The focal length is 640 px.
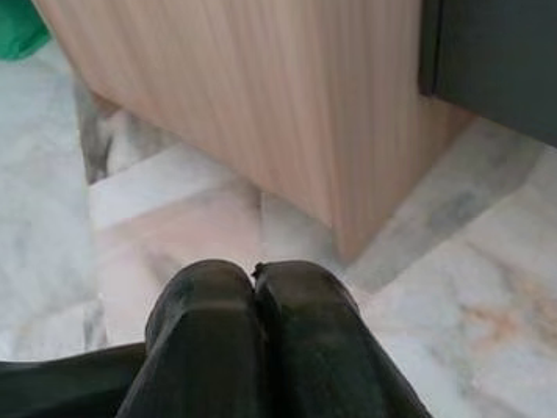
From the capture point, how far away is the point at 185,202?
41.36 inches

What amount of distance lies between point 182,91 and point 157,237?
0.27 m

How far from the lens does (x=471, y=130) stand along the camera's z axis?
104.2 centimetres

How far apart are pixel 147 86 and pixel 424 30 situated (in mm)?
413

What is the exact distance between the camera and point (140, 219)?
104.8 centimetres

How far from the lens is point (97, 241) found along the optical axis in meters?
1.04

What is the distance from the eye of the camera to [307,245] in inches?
38.27

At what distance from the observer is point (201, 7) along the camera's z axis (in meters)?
0.67

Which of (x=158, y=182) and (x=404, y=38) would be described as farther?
(x=158, y=182)

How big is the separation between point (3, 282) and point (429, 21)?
0.77 m

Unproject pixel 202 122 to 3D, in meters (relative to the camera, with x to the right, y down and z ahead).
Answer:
(-0.111, -0.122, 0.903)

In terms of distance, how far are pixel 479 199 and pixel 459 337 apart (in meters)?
0.22

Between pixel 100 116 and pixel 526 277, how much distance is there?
2.597 ft

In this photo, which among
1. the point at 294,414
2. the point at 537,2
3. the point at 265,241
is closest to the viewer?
the point at 294,414

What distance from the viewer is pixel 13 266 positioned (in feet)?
3.40

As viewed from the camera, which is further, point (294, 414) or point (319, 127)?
point (319, 127)

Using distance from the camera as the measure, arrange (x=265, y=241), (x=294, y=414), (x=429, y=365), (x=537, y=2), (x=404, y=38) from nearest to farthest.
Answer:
1. (x=294, y=414)
2. (x=537, y=2)
3. (x=404, y=38)
4. (x=429, y=365)
5. (x=265, y=241)

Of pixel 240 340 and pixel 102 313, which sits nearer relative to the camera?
pixel 240 340

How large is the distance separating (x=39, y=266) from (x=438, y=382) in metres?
0.65

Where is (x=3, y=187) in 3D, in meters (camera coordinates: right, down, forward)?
(-0.512, -0.040, 1.140)

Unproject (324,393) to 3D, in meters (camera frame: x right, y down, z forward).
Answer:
(0.004, 0.018, 0.063)

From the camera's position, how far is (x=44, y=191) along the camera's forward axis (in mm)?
1115

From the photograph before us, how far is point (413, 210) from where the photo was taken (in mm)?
978
